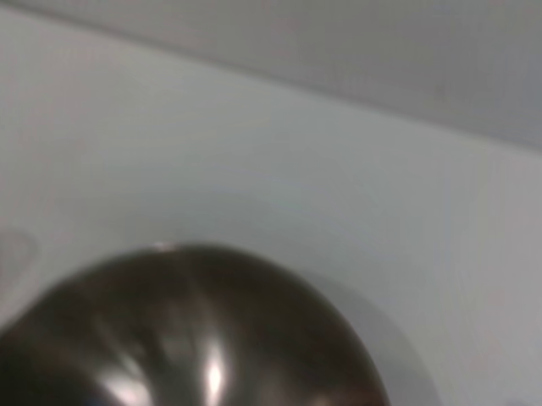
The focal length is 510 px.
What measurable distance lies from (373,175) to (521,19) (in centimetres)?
14.5

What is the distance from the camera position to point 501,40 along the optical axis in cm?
35.4

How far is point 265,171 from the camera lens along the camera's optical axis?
1.360 feet

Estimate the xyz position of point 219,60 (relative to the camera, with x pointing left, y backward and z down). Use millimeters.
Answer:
(54, -490, -137)

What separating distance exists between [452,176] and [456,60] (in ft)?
0.282

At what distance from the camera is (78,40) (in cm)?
52.5

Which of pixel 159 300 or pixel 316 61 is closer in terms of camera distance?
pixel 159 300

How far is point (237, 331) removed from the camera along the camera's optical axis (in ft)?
1.022

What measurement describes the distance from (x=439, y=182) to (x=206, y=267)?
0.634 feet

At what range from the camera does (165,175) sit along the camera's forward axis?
1.379 feet

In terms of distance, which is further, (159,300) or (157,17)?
(157,17)

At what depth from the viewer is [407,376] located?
1.046 feet

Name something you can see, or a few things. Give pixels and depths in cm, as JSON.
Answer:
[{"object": "bowl", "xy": [187, 337], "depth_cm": 31.1}]

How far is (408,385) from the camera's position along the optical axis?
1.037 ft

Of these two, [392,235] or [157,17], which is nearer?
[392,235]

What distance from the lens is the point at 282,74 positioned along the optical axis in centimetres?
46.8

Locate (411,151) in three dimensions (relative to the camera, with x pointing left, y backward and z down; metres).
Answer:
(-0.108, -0.412, -0.042)

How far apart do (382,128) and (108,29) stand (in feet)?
0.976
